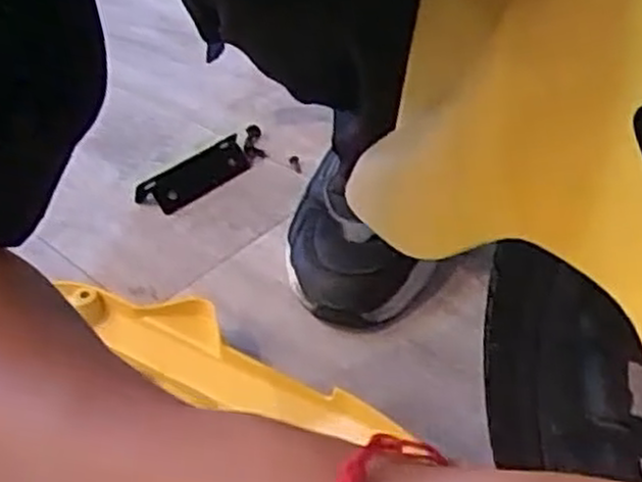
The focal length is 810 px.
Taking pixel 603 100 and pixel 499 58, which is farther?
pixel 499 58

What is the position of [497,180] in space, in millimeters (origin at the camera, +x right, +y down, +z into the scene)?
(52, -18, 241)

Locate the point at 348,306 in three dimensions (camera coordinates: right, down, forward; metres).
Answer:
(0.018, 0.043, 0.533)

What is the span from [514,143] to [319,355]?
0.321m

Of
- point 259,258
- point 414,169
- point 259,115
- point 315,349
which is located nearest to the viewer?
point 414,169

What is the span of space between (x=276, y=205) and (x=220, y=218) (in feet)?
0.154

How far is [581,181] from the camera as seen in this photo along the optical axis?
8.43 inches

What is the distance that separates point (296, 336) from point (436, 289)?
0.108 meters

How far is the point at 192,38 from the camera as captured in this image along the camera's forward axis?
0.809m

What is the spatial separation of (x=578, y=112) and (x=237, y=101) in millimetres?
596

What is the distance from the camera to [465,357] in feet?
1.779

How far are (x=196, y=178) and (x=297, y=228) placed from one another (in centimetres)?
14.5

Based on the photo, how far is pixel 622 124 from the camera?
203 mm

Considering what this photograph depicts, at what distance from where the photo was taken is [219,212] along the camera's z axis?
670 mm

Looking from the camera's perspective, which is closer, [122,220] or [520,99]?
[520,99]

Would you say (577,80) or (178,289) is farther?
(178,289)

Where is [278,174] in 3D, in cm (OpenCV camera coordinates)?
(-3.7, -5.8, 70.0)

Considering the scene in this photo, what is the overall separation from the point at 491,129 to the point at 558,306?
90mm

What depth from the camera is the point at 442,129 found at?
0.270 m

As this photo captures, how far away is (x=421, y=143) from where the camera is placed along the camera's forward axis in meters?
0.283

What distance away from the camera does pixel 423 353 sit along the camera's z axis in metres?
0.543

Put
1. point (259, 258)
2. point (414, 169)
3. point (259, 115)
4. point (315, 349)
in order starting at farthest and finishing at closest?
point (259, 115), point (259, 258), point (315, 349), point (414, 169)

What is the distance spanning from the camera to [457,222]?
0.254m
